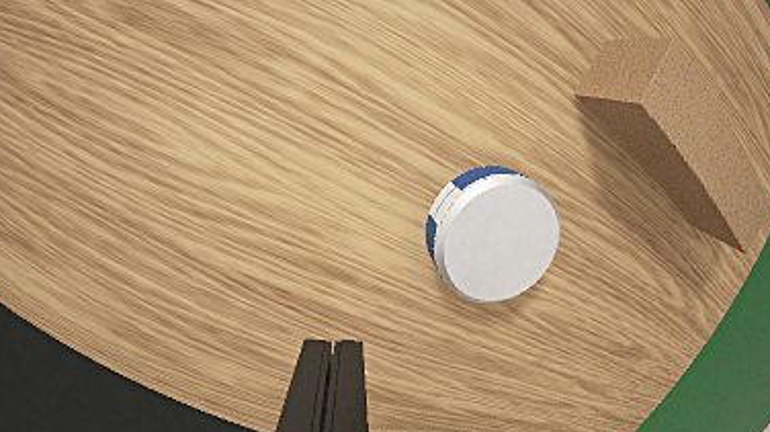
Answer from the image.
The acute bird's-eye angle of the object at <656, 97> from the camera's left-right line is 33°.
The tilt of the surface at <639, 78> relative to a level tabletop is 89°.
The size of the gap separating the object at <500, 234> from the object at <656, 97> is 7 centimeters.
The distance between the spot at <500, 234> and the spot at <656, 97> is 12 centimeters.
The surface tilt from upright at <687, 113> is 90°.
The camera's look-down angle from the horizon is 69°.
